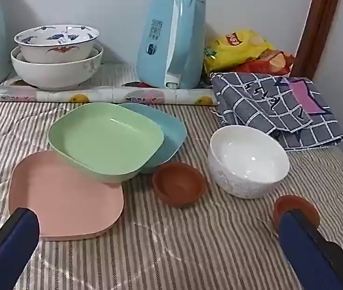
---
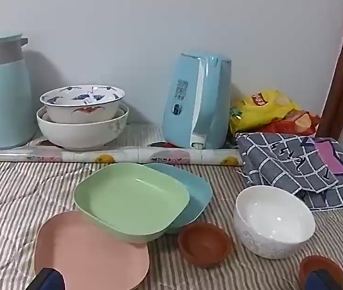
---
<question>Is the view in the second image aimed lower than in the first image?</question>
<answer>no</answer>
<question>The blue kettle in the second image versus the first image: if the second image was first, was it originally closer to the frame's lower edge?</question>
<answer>yes</answer>
